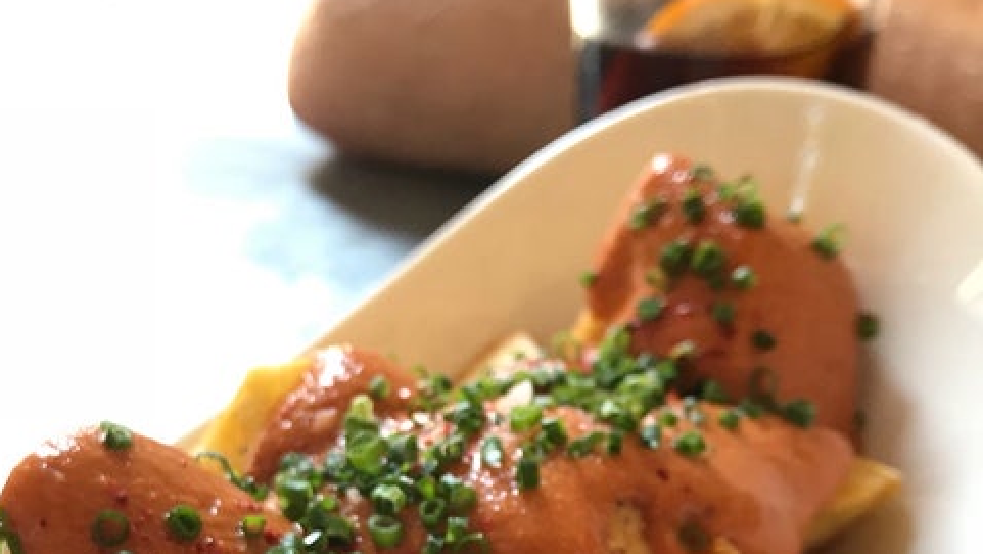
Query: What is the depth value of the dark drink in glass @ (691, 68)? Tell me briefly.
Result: The dark drink in glass @ (691, 68) sits about 52.4 centimeters away.
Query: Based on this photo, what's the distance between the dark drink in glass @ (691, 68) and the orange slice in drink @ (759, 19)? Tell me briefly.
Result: About 1.7 centimeters apart.
